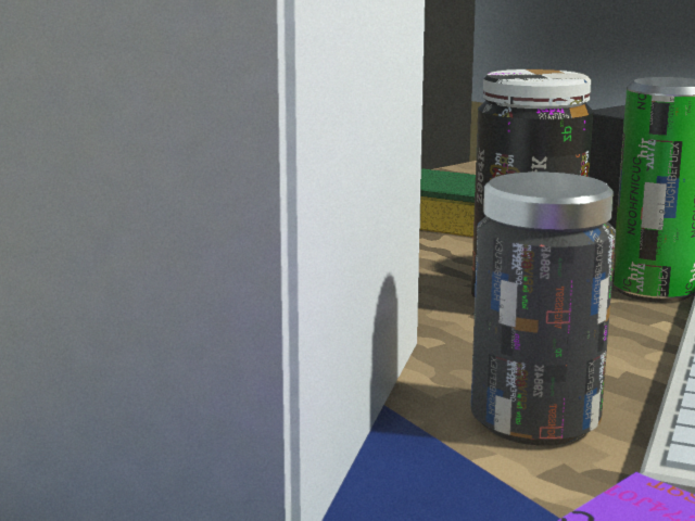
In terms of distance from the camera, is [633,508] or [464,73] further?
[464,73]

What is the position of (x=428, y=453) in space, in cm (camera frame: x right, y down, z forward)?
(3.6, 8.5, 48.9)

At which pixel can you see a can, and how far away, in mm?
(664, 187), 666 mm

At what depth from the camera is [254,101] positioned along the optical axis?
35.3cm

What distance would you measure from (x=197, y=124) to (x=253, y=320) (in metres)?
0.069

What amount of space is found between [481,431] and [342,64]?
0.637ft

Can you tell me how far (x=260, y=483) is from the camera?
393 mm

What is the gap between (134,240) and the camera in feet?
1.240

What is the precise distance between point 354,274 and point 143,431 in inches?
4.39

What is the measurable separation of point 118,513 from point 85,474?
0.064ft

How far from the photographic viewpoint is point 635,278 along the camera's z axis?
0.689m

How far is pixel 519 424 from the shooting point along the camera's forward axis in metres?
0.493

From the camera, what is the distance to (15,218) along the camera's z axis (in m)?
0.387

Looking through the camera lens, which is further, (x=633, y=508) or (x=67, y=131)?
(x=633, y=508)

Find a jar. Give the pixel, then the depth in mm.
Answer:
[542,306], 474 mm

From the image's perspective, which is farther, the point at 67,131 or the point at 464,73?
the point at 464,73

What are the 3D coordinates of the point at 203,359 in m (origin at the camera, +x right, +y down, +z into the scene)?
(-0.050, 0.035, 0.385)

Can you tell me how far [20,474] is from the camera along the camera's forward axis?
0.419 metres

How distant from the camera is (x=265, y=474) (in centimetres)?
39.1
